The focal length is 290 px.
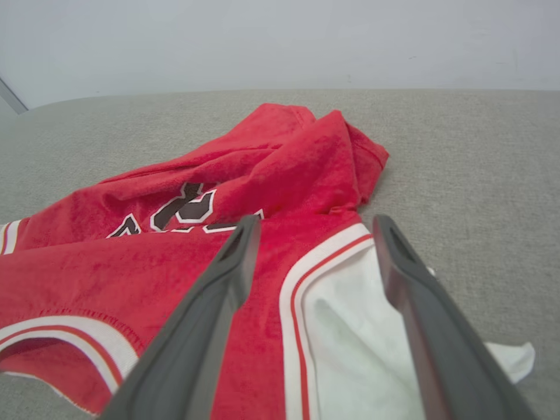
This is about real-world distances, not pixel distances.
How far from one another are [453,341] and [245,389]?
0.121 meters

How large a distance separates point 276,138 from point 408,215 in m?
0.120

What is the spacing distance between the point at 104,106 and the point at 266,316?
18.58 inches

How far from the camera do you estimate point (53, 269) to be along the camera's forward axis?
20.1 centimetres

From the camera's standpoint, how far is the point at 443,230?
18.6 centimetres

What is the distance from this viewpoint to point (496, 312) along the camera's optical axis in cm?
14.6

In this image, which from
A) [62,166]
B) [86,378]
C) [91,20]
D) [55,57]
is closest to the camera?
[86,378]

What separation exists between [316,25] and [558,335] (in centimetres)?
50.6

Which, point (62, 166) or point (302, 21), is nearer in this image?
point (62, 166)

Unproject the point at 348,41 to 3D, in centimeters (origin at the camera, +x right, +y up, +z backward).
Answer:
(11.4, 28.4, -46.0)

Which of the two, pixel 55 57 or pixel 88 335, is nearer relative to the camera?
pixel 88 335

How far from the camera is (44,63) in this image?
72.8 centimetres

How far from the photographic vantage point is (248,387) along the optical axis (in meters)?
0.148

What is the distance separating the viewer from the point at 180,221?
21.2 cm

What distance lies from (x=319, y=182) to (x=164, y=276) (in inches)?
4.64

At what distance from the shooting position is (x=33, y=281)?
20.0 centimetres

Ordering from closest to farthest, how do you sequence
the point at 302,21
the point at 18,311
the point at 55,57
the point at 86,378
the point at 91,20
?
the point at 86,378 < the point at 18,311 < the point at 302,21 < the point at 91,20 < the point at 55,57

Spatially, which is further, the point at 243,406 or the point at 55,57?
the point at 55,57

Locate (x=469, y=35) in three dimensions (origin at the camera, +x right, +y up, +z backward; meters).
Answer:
(0.289, 0.268, -0.392)

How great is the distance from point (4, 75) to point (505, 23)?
117.6 centimetres

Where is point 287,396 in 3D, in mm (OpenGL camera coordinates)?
(4, -94, -142)

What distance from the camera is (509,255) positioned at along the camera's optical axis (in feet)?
0.538

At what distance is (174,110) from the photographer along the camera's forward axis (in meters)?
0.404
